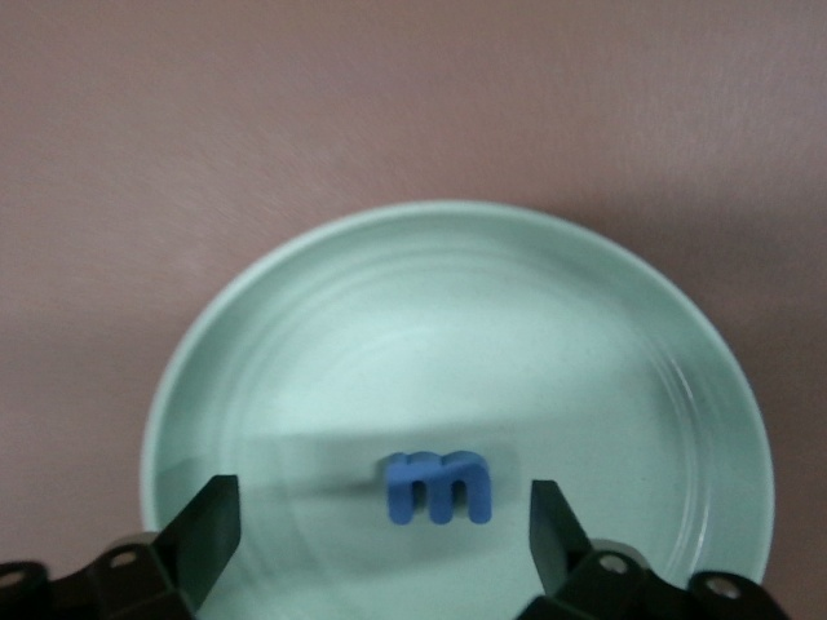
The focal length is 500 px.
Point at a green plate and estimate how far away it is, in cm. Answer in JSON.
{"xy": [492, 330], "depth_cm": 17.0}
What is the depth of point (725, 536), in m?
0.162
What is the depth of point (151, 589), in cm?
9.6
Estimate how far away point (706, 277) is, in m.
0.169
